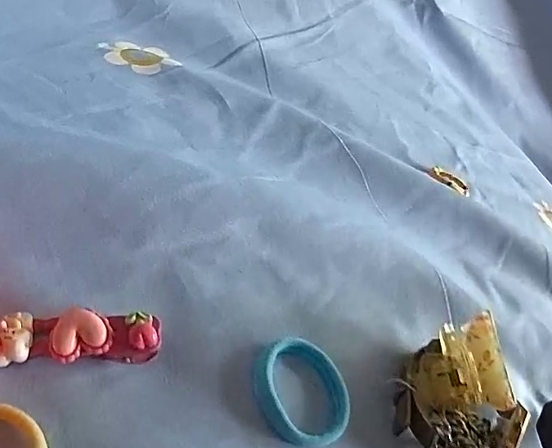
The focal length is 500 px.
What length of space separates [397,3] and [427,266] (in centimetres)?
32.4

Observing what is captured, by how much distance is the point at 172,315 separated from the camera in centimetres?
18.0

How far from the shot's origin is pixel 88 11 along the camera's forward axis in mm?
305

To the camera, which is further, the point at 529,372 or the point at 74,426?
the point at 529,372

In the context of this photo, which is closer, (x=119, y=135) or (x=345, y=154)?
(x=119, y=135)

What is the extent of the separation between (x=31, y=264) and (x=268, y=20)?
276mm

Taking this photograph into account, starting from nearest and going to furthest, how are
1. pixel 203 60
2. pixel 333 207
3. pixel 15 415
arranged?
pixel 15 415, pixel 333 207, pixel 203 60

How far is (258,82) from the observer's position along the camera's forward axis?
323 mm

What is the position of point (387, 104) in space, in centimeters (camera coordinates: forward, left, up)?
(37.7, -8.6, 9.5)

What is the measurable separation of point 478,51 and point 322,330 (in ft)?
1.373

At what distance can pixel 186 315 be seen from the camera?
0.181 metres

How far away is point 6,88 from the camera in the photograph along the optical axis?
0.758 ft

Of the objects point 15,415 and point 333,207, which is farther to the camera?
point 333,207

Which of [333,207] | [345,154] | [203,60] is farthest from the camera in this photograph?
[203,60]

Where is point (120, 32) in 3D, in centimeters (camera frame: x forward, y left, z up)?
(30.7, 9.5, 13.1)

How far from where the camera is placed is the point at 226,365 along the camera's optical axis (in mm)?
172

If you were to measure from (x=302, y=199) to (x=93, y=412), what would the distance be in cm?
13.2

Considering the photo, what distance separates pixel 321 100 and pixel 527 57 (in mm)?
367

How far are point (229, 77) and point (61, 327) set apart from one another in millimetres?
211

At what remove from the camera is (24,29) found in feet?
0.907

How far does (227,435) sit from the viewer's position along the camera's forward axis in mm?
153

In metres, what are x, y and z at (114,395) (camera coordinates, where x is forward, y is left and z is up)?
(0.150, 0.052, -0.055)

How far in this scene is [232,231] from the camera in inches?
8.14
